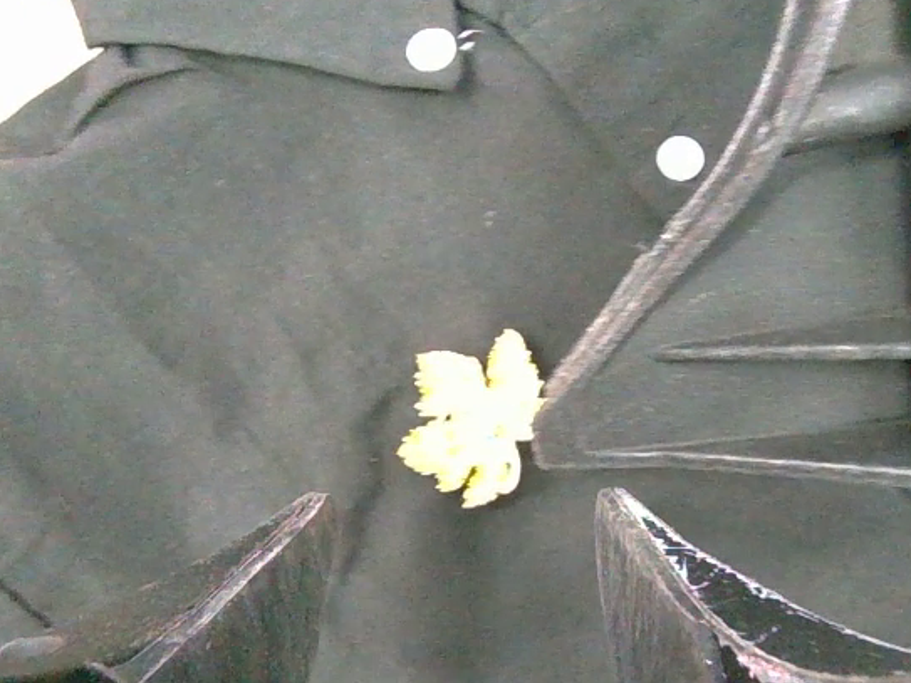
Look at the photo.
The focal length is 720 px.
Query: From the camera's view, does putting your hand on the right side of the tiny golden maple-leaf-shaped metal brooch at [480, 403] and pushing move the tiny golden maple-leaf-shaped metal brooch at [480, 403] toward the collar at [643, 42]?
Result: no
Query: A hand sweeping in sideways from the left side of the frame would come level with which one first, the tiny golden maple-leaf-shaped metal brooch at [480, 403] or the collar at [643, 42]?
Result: the tiny golden maple-leaf-shaped metal brooch
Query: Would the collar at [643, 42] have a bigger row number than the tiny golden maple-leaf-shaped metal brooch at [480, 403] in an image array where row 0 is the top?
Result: no
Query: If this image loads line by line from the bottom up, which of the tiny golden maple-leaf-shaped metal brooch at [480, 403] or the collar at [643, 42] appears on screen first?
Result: the tiny golden maple-leaf-shaped metal brooch
